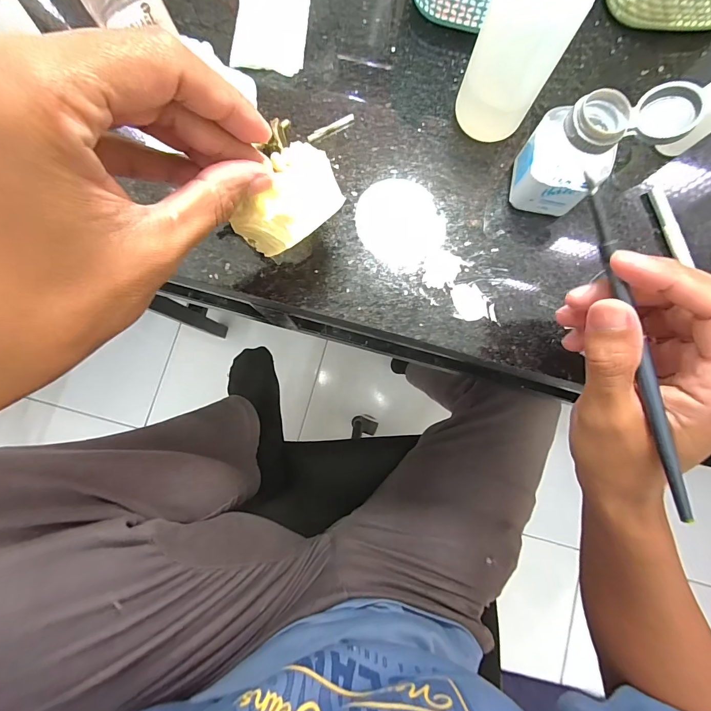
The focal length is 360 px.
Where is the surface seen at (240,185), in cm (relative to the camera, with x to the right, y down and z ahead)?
(-4.5, -6.8, 14.2)

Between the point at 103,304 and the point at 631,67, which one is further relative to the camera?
the point at 631,67

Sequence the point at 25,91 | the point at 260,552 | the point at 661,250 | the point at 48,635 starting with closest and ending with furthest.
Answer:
the point at 25,91
the point at 48,635
the point at 661,250
the point at 260,552

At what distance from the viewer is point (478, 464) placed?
1.522ft

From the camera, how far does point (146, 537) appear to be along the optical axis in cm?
23.7

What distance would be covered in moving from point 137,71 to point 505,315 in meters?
0.215

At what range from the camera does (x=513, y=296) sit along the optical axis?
23.4 centimetres

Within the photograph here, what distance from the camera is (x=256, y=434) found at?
47.1 centimetres

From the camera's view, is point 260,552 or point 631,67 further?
point 260,552

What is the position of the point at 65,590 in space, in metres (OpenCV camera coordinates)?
(-0.145, 0.117, 0.190)

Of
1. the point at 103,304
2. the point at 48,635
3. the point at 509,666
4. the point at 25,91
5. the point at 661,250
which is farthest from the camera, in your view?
the point at 509,666

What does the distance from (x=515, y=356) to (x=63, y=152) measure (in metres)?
0.233

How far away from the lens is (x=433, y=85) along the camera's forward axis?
24.8cm

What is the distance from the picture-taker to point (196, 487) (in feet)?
1.059

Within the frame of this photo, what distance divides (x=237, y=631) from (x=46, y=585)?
198mm

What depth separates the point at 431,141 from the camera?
24.4 centimetres

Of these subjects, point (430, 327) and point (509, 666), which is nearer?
point (430, 327)

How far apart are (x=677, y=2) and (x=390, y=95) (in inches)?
7.79

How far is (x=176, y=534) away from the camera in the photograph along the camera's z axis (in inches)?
10.78

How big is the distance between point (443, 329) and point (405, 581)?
33.8 cm

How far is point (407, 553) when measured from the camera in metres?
0.444

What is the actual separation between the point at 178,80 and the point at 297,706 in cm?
34.4

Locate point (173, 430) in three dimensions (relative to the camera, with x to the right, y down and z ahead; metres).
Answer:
(-0.177, 0.073, 0.363)
